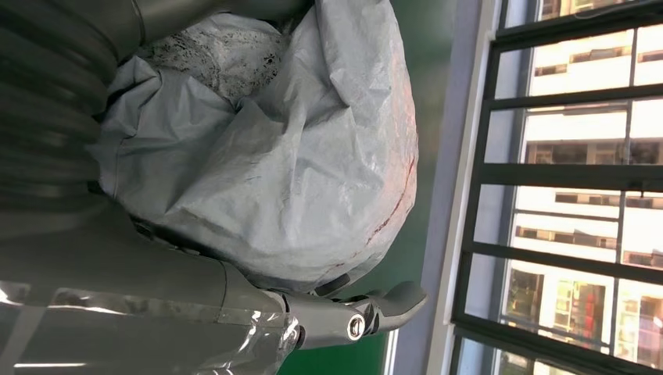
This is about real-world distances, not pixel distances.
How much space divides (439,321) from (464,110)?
1.765 metres

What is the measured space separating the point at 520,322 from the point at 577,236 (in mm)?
797

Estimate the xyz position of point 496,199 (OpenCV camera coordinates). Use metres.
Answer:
(1.434, 0.073, 2.916)

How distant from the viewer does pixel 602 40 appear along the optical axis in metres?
2.673

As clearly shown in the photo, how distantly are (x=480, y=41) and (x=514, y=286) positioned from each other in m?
2.091

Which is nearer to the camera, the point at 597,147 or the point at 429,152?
the point at 429,152

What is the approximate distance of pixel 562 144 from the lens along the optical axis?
2.715 m

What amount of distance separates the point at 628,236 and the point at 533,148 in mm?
925

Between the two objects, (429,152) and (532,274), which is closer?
(429,152)

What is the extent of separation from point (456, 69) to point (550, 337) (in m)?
2.189

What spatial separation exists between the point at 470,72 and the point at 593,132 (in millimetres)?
1058

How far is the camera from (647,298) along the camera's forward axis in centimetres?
224.1

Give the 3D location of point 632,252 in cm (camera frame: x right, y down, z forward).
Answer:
(211.0, 43.1, 232.8)

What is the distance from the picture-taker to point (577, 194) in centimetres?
257.6

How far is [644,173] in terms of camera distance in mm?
2276

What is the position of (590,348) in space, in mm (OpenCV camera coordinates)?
(1820, 1101, 2335)

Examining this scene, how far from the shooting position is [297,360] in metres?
0.485

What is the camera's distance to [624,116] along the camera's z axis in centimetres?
250.5

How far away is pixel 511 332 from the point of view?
8.463 feet

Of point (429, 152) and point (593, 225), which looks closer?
point (429, 152)

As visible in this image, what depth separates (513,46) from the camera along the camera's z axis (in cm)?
299.1
